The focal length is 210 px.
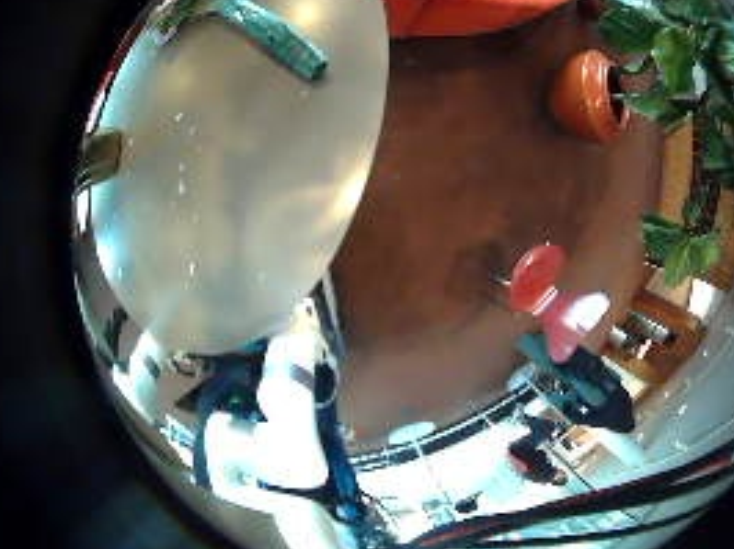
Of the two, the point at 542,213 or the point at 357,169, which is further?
the point at 542,213

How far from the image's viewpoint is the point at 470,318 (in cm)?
152.1

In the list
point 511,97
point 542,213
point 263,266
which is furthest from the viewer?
point 542,213

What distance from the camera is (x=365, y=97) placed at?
0.746 feet

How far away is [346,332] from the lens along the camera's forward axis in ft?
4.641

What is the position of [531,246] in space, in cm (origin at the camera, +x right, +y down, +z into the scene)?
(126.3, -16.8, 126.7)

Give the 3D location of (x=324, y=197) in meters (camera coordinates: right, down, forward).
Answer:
(-0.065, -0.105, 0.291)

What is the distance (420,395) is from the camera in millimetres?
1947

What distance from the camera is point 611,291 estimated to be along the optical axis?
1.958 meters

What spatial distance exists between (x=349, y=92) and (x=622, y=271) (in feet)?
15.392

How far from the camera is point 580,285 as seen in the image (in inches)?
64.78

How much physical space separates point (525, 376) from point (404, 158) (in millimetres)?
3141

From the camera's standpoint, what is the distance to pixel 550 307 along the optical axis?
0.909 metres

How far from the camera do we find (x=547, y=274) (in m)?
0.907

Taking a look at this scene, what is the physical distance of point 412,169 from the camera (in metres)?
0.964

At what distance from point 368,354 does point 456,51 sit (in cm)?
201.9

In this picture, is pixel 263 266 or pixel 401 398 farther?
pixel 401 398

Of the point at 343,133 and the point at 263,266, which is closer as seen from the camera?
the point at 343,133

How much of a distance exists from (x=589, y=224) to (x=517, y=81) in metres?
1.686

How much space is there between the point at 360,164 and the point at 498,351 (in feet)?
7.435

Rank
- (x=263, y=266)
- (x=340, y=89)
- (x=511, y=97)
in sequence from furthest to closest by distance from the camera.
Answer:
(x=511, y=97), (x=263, y=266), (x=340, y=89)

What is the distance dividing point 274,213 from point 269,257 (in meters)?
0.068

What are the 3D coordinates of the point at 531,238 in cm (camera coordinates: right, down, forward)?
(123.8, -23.2, 123.2)
